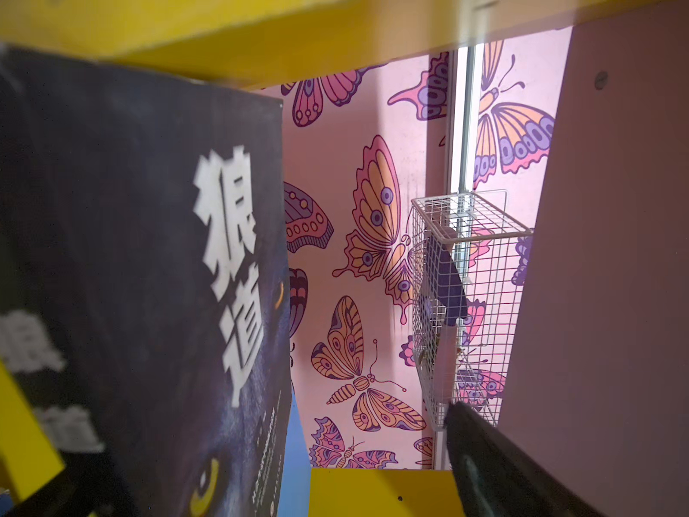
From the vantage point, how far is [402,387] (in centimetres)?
64.6

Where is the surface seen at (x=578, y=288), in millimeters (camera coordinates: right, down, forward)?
(175, 21, 247)

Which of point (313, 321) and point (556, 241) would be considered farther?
point (313, 321)

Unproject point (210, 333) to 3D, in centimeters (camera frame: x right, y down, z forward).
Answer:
(-4.3, 2.2, 8.8)

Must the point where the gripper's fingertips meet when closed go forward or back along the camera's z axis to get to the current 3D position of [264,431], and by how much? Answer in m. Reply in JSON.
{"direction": "forward", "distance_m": 0.059}

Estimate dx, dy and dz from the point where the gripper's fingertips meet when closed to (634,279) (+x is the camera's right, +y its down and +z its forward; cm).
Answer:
(18.8, -3.7, 10.8)

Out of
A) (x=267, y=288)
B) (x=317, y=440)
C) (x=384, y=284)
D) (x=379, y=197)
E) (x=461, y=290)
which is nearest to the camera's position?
(x=267, y=288)

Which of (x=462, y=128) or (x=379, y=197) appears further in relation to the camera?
(x=379, y=197)

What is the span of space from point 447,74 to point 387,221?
0.664ft

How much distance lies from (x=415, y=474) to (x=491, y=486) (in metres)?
0.435

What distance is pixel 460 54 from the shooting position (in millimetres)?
376

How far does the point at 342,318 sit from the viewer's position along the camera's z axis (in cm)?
56.6

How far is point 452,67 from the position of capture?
1.274 feet

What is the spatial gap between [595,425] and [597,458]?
2.3 centimetres

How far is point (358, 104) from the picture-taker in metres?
0.410

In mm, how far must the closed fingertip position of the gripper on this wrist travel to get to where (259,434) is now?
68

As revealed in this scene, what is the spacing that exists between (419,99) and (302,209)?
8.82 inches

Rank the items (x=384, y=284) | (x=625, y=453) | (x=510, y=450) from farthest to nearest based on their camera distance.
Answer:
(x=384, y=284) → (x=625, y=453) → (x=510, y=450)

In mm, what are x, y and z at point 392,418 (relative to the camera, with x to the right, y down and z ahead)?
(102, 340, 685)

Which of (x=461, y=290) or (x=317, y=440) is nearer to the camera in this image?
(x=461, y=290)

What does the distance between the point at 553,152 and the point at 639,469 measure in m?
0.210

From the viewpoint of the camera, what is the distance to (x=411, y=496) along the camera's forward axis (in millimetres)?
422

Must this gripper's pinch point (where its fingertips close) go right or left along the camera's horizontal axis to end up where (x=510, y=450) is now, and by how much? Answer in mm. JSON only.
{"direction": "right", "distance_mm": 56}

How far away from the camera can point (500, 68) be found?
0.406m

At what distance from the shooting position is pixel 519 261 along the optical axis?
20.80 inches

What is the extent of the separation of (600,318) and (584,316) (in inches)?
0.55

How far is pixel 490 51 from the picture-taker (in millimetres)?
397
